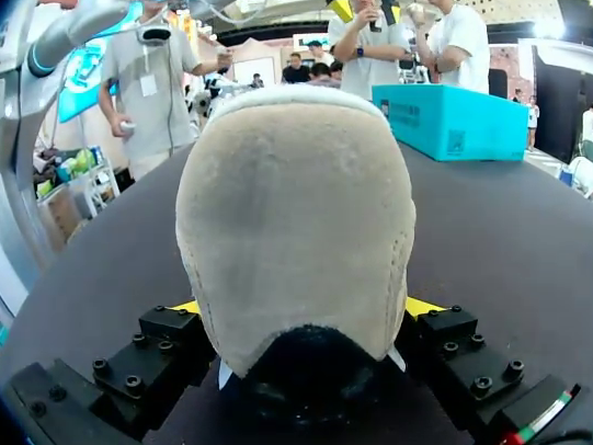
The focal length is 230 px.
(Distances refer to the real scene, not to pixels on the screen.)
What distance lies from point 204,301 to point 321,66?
2050mm

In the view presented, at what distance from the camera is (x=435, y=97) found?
11.96 inches

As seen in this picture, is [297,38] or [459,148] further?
[297,38]

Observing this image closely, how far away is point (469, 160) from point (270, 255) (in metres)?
0.465

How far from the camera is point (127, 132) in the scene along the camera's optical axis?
0.711 meters

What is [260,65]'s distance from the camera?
5219mm

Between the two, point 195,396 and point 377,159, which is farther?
point 195,396

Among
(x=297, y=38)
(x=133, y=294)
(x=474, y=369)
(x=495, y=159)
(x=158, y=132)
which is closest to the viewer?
(x=474, y=369)

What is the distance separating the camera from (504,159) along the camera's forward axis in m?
0.341

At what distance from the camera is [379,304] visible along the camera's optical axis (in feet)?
0.198

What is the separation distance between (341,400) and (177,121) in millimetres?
1152

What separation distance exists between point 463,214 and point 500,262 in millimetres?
81

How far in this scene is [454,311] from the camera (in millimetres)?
69

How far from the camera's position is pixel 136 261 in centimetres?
19.4

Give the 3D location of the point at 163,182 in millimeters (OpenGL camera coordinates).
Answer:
(-272, 79, -411)

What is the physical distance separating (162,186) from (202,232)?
41.2 centimetres

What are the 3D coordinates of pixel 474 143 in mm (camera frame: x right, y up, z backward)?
(336, 149, -324)

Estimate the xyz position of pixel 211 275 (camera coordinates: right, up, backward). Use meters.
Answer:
(-0.023, -0.014, -0.058)

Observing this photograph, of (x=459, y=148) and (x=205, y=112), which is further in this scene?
(x=205, y=112)

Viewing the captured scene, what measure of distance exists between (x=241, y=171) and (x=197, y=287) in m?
0.036

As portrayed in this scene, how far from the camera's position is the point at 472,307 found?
0.111m

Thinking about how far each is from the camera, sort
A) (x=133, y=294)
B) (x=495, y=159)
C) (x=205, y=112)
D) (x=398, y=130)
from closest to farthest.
(x=133, y=294)
(x=495, y=159)
(x=398, y=130)
(x=205, y=112)

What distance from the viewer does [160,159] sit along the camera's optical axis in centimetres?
88.0
